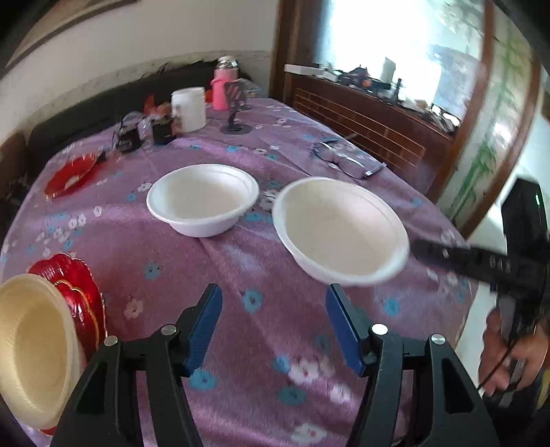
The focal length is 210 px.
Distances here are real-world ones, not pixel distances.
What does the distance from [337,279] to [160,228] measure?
0.721 feet

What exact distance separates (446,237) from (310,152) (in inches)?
12.75

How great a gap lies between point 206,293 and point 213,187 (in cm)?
20.5

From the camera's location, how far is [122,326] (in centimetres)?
15.4

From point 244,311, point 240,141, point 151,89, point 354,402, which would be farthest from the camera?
point 151,89

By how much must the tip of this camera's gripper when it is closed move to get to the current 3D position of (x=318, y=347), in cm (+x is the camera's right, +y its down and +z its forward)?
(3.9, 6.8, 3.5)

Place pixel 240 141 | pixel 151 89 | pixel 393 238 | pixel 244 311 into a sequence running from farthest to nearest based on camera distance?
pixel 151 89 → pixel 240 141 → pixel 393 238 → pixel 244 311

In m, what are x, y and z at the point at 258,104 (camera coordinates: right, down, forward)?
(-0.056, -0.452, 0.648)

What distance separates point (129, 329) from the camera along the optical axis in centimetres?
15.5

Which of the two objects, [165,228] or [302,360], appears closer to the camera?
[302,360]

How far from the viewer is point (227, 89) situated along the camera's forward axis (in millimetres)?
405

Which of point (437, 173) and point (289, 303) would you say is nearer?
point (289, 303)

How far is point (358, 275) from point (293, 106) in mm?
1479

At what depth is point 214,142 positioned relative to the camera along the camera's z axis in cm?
37.9

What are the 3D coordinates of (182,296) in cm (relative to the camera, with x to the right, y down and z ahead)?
(-9.2, 6.4, 19.0)

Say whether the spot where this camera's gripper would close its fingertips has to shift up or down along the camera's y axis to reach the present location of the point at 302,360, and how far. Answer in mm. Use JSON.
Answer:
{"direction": "down", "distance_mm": 73}

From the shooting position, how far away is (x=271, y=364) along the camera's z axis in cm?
15.2

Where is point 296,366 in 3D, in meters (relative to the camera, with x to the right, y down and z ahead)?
(0.018, 0.111, 0.149)

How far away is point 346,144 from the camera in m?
0.452

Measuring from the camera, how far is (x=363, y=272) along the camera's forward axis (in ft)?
0.730

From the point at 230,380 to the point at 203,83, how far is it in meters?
1.661

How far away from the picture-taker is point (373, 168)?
38.9 centimetres

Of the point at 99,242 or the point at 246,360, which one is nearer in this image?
the point at 246,360

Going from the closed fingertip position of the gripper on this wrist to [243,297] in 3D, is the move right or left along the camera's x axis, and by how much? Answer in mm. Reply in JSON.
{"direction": "left", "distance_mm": 29}

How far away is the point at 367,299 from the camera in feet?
0.664

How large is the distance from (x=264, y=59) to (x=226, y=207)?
193.2cm

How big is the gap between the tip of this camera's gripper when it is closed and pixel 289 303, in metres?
0.075
